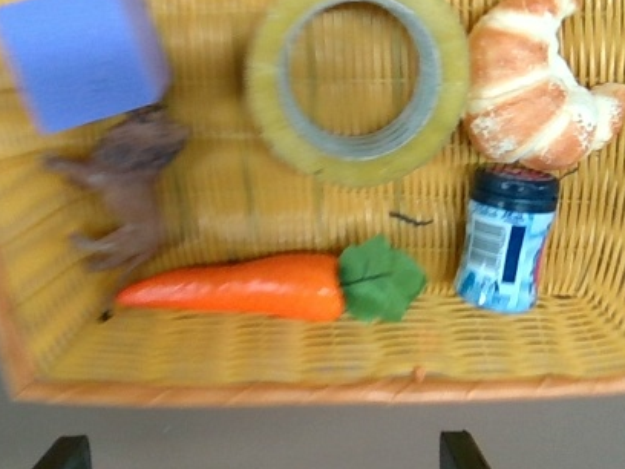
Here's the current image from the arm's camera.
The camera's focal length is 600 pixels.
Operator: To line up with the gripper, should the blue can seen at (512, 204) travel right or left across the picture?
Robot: left
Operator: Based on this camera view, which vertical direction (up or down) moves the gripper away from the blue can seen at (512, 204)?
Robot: down
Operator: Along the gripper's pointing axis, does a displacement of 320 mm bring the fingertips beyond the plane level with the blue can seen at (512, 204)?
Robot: yes
